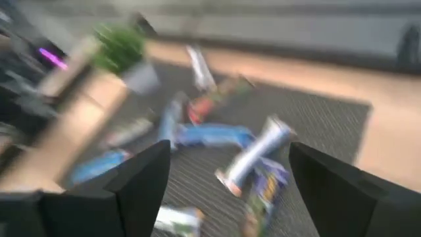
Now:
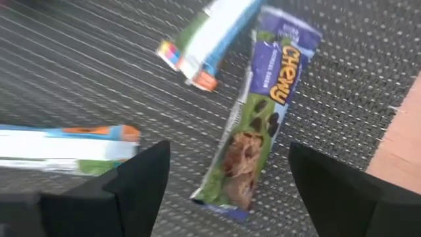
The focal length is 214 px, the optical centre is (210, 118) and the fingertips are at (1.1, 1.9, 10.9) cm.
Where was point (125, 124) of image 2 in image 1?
[196, 209]
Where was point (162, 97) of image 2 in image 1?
[215, 197]
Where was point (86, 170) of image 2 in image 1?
[178, 230]
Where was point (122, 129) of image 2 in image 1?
[194, 211]
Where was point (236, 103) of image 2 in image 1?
[249, 202]
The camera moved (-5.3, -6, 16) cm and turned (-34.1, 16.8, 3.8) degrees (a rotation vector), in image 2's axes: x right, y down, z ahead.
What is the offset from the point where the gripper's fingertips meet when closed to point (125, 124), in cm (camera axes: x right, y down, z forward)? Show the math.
Same point in image 1: (196, 209)
Lens distortion: small
Without the rotation = (196, 209) rotated by (34.1, -16.8, -3.8) degrees = (133, 80)
Shift in y = 80 - 124 = -44 px
Pixels from centre = 80 - 118 = -38 px
Depth = (focal length * move down - pixels from centre * move ahead) / shift = (214 * (-6) - (-38) * 16) / (-44) = (-1284 - (-608)) / (-44) = -676 / (-44) = 15.4 cm
Right of the camera = (x - centre x) * depth / focal length = (125 - 210) * 15.4 / 214 = -6.1 cm
Down from the camera = (y - centre y) * depth / focal length = (124 - 118) * 15.4 / 214 = 0.4 cm
Offset = (right, down, depth) - fingertips = (-6.1, 0.4, 15.4) - (1.1, 1.9, 10.9) = (-7.2, -1.5, 4.5) cm
Would the fingertips close on that exact spot? no
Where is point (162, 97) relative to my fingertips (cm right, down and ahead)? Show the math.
Same point in image 1: (215, 197)
Lens distortion: small
Without the rotation = (215, 197) rotated by (34.1, -16.8, -3.8) degrees = (151, 67)
Shift in y = 67 - 97 = -30 px
Pixels from centre = 67 - 118 = -51 px
Depth = (focal length * move down - pixels from centre * move ahead) / shift = (214 * (-6) - (-51) * 16) / (-30) = (-1284 - (-816)) / (-30) = -468 / (-30) = 15.6 cm
Right of the camera = (x - centre x) * depth / focal length = (162 - 210) * 15.6 / 214 = -3.5 cm
Down from the camera = (y - centre y) * depth / focal length = (97 - 118) * 15.6 / 214 = -1.5 cm
Offset = (right, down, depth) - fingertips = (-3.5, -1.5, 15.6) - (1.1, 1.9, 10.9) = (-4.6, -3.4, 4.7) cm
Would the fingertips close on that exact spot? no
